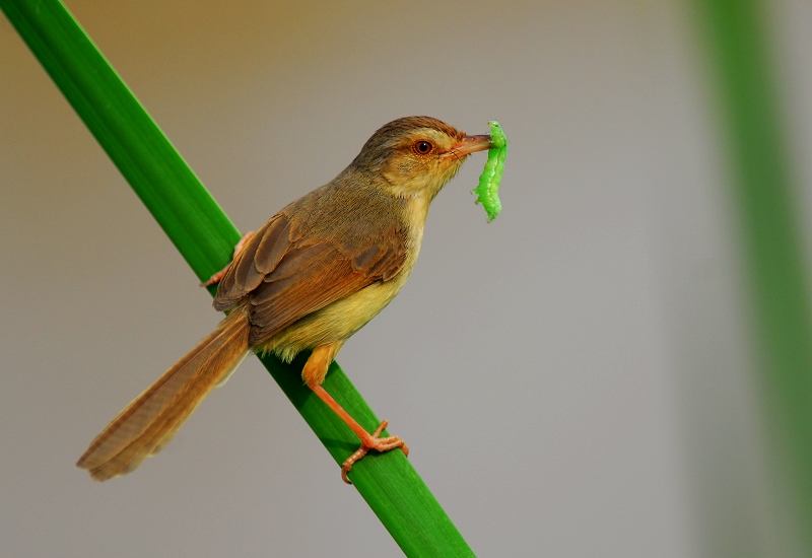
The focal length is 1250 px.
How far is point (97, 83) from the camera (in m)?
0.24
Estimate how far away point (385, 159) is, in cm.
32.4
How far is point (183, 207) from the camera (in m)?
0.26
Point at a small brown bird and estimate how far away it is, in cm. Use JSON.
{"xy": [306, 284], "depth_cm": 28.6}
